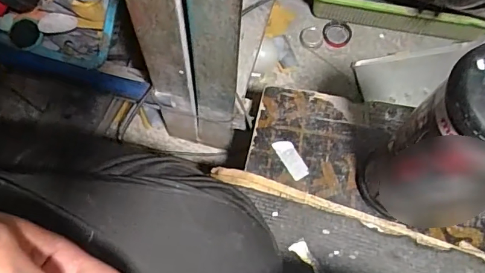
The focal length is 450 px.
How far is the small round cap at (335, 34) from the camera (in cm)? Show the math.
Opposite edges: (322, 34), (352, 34)
Actual span ≈ 5.0 cm
Span in the image = 352 - 322 = 30 px
Distance from the camera = focal length × actual span / span in the image = 450 × 5.0 / 30 = 75.0 cm
